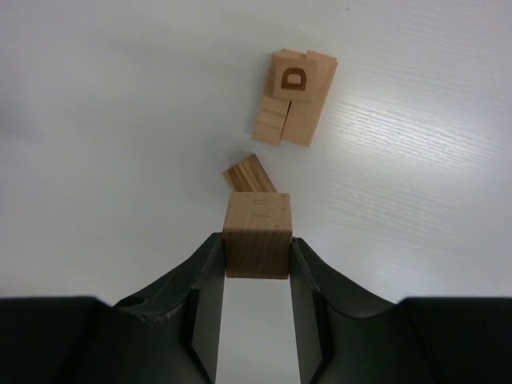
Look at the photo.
The grain-faced block @ x=257, y=232 lies at roughly 13.2 cm from the camera.
A grasp on the grain-faced block @ x=257, y=232 requires a jaw opening of about 2.9 cm.
